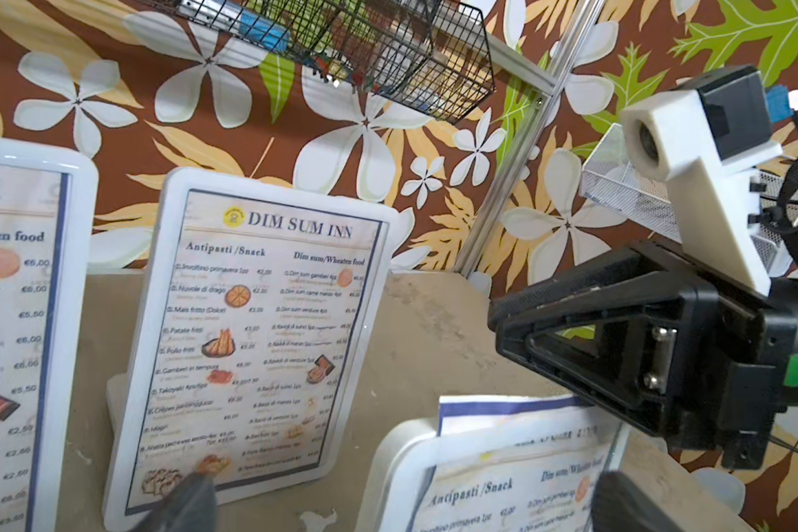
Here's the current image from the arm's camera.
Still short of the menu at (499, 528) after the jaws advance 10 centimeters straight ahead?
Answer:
no
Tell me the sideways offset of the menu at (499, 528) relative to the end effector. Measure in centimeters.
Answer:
For the menu at (499, 528): 3.9 centimeters right.
